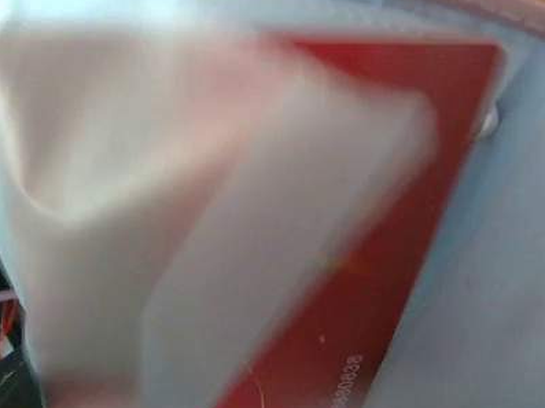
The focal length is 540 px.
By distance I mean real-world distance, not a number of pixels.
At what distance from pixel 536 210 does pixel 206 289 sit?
166 millimetres

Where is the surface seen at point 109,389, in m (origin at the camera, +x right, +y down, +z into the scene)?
(-0.027, 0.031, 0.087)

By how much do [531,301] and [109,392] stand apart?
17.2cm

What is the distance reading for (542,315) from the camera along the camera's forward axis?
20.7 cm

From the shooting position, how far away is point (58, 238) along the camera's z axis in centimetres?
7.8

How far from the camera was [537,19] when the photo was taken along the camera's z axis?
0.212 metres

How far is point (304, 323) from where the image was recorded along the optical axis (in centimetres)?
10.7

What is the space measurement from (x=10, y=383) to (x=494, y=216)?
0.189 meters

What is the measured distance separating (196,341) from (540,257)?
16.4cm

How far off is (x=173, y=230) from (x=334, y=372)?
56mm

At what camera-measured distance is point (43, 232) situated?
78mm

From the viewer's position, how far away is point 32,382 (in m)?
0.079

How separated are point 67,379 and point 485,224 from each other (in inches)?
6.95

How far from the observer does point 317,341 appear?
0.363ft

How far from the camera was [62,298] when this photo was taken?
0.265ft

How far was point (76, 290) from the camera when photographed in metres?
0.081

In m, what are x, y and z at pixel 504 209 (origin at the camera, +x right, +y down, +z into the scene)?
(0.088, 0.002, 0.215)

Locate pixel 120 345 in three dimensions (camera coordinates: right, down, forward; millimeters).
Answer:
(-24, 23, 85)
